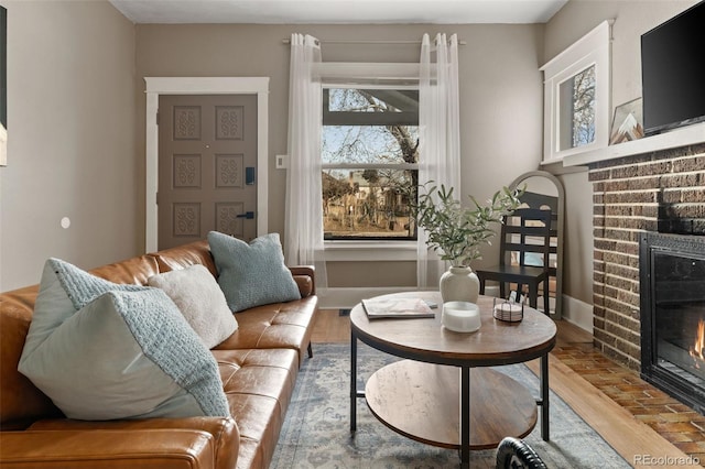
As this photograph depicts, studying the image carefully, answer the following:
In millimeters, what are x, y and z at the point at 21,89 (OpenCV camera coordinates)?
(-2016, -882, 2457)

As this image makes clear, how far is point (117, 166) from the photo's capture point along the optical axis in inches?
140

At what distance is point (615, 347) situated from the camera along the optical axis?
2.59 m

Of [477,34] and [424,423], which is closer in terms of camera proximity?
[424,423]

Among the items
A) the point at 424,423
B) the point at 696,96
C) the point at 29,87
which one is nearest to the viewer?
the point at 424,423

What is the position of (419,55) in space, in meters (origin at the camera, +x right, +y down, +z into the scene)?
(0.63, -1.69, 3.80)

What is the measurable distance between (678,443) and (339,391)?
150 centimetres

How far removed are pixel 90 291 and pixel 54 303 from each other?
0.08m

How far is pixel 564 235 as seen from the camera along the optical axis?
3.51 meters

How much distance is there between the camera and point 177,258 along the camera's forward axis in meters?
2.04

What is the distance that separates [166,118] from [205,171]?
2.01ft

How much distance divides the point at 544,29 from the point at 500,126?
3.24 feet

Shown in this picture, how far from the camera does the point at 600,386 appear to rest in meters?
2.21

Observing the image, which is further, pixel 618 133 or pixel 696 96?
pixel 618 133

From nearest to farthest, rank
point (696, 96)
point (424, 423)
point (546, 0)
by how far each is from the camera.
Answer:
point (424, 423) < point (696, 96) < point (546, 0)

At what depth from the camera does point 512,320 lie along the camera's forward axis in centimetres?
168

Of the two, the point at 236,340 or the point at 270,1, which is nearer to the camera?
the point at 236,340

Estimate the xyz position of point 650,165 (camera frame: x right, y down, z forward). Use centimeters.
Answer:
(169, -39, 229)

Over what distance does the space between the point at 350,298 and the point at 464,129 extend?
195 cm

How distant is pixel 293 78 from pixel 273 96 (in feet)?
0.87

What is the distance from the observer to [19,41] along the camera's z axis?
244cm

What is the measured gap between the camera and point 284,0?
337cm

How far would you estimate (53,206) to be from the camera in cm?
276
